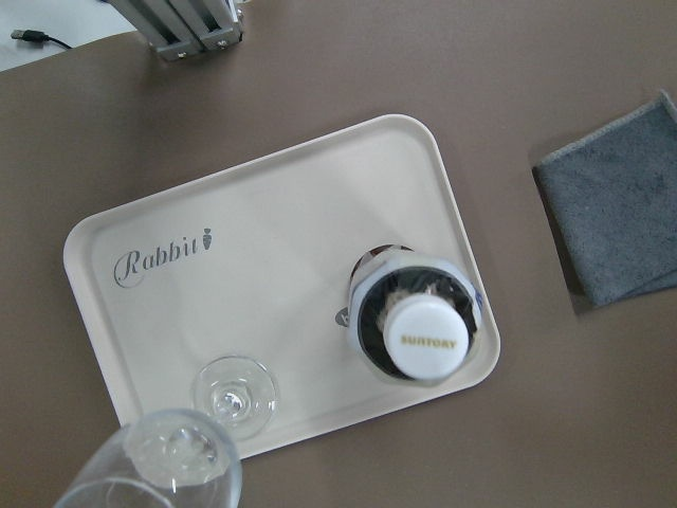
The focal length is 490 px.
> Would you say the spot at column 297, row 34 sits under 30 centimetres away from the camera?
no
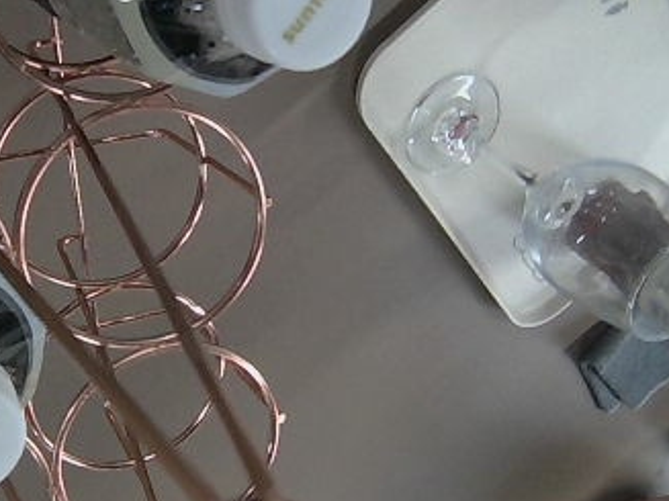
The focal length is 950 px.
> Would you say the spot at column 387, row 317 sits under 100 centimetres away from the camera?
yes
